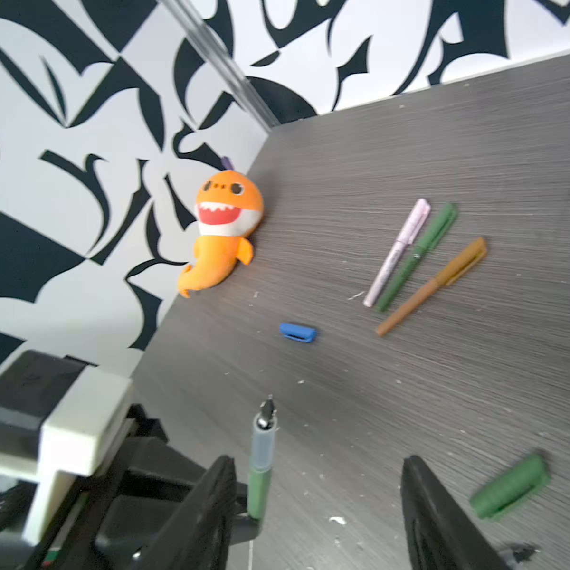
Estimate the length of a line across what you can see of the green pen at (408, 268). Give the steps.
True size ~ 13.9 cm
Endpoints: (378, 310), (454, 205)
Size in pixels = sqrt((454 - 378)**2 + (310 - 205)**2) = 130 px
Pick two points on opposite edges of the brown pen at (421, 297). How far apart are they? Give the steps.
True size ~ 13.6 cm
Endpoints: (378, 335), (485, 243)
Size in pixels = sqrt((485 - 378)**2 + (335 - 243)**2) = 141 px
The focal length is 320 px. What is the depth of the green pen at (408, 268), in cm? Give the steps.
Distance = focal length * true size / size in pixels = 320 * 13.9 / 130 = 34.2 cm
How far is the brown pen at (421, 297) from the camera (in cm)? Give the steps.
Distance = focal length * true size / size in pixels = 320 * 13.6 / 141 = 30.9 cm
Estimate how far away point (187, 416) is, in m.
0.470
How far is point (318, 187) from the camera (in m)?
0.546
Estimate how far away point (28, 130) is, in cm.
52.3
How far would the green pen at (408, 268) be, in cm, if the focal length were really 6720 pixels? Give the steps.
Distance = focal length * true size / size in pixels = 6720 * 13.9 / 130 = 718.5 cm
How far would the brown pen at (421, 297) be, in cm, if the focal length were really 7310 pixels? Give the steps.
Distance = focal length * true size / size in pixels = 7310 * 13.6 / 141 = 705.1 cm
